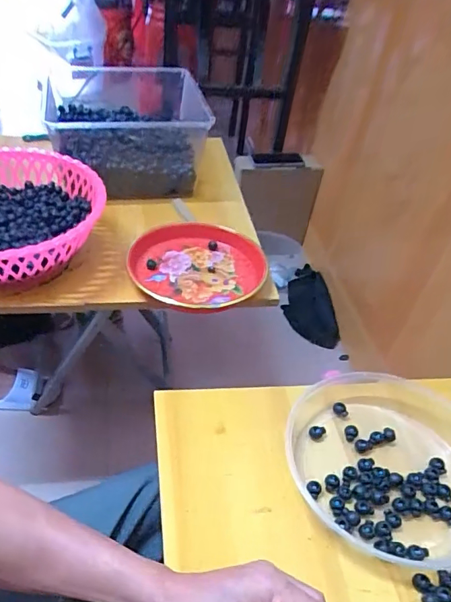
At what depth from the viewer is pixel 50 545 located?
33.4 cm

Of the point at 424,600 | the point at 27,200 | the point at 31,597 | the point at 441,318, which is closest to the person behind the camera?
the point at 424,600

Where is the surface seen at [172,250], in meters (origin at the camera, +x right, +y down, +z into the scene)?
(-0.092, -0.080, 0.784)

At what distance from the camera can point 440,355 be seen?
1334mm

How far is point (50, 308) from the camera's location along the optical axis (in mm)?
669

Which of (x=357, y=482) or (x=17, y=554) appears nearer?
(x=17, y=554)

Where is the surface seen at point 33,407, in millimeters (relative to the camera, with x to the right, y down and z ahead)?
(-489, 271, 1088)

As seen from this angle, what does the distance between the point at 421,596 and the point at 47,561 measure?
1.120 feet

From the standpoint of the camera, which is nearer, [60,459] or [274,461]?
[274,461]

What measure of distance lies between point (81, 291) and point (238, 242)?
281 millimetres

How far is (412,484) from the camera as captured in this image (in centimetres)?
49.0

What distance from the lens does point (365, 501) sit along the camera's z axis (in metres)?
0.465

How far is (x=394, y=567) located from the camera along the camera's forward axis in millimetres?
424

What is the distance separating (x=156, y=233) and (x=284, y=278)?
2.761 ft

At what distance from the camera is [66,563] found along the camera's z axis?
0.333 m

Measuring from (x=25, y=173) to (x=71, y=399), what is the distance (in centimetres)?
55.4

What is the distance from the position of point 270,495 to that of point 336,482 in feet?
0.243

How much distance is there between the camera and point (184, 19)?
2.101 meters

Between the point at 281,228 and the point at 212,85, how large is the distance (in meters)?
0.559

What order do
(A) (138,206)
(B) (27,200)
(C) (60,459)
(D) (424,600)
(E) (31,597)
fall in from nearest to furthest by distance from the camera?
(D) (424,600)
(E) (31,597)
(B) (27,200)
(A) (138,206)
(C) (60,459)

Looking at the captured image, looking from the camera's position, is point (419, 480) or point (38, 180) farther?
point (38, 180)

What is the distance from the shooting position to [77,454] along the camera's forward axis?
108.7 centimetres

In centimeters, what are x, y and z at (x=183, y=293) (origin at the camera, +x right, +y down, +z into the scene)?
(-6.7, -0.8, 70.5)
